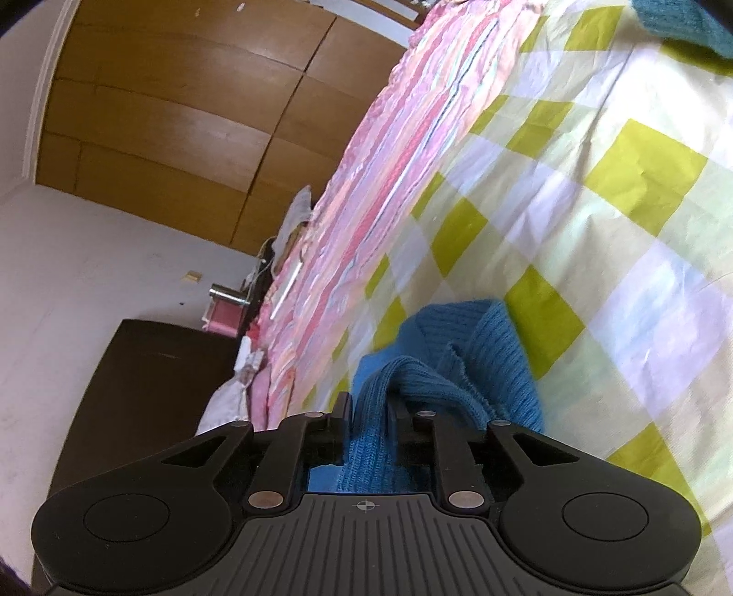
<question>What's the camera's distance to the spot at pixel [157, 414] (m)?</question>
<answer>1.052</answer>
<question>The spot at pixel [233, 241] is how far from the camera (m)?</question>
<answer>2.196</answer>
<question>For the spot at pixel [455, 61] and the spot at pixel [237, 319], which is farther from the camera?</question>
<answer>spot at pixel [237, 319]</answer>
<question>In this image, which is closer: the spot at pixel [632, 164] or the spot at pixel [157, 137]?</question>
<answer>spot at pixel [632, 164]</answer>
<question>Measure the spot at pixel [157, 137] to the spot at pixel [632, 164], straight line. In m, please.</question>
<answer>2.355</answer>
